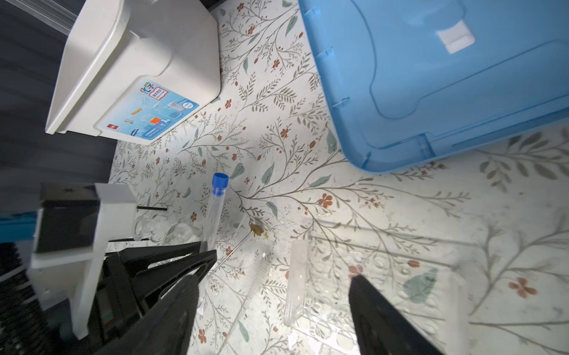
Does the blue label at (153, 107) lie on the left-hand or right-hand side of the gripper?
left
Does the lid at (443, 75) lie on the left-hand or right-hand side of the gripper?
right
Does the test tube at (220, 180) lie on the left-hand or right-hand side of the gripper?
left
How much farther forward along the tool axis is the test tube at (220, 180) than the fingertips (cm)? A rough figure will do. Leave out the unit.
11
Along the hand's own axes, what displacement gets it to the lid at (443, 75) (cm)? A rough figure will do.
16 right, 8 up and 14 forward
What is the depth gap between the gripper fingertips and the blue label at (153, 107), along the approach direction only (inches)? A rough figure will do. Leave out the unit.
12
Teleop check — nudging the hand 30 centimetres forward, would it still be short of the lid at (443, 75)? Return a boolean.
false
